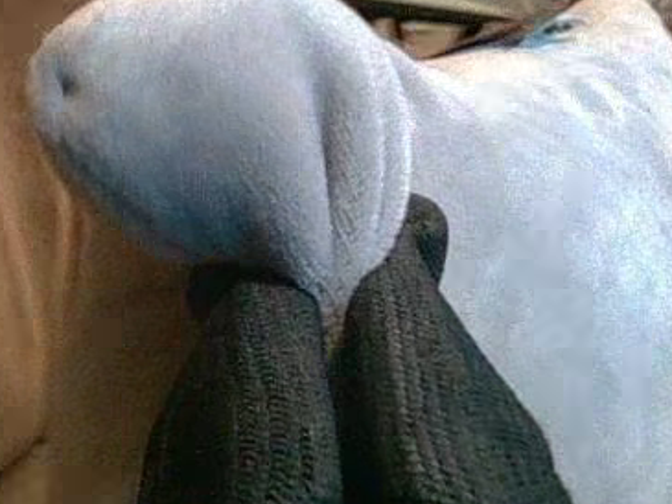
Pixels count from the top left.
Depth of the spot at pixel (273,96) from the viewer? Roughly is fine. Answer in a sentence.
I'd say 0.08 m.

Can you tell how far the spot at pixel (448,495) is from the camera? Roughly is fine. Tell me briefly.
0.06 m, roughly.

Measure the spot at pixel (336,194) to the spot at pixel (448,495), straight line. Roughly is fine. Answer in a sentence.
They're about 0.03 m apart.

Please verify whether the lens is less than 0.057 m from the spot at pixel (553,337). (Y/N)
N

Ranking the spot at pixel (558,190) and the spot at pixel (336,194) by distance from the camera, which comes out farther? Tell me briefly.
The spot at pixel (558,190).

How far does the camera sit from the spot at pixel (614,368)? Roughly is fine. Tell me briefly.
Close to 0.13 m.

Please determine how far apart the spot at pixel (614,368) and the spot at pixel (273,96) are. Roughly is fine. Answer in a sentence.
My estimate is 0.09 m.

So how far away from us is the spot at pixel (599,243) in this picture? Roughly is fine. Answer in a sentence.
It's 0.14 m away.

